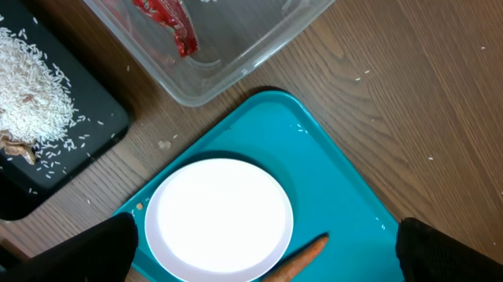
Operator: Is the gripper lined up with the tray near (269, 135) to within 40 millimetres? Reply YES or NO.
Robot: NO
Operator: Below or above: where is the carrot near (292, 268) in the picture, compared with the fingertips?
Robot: The carrot near (292, 268) appears below the fingertips in the picture.
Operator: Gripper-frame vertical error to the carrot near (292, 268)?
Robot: You'd move 10 inches down.
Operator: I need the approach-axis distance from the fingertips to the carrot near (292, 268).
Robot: Approximately 7 inches.
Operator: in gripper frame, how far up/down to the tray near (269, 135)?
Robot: Move the gripper 3 inches down.
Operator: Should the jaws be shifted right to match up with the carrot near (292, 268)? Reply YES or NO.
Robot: YES
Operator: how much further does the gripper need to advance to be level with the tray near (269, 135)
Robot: 9 inches from the fingertips.
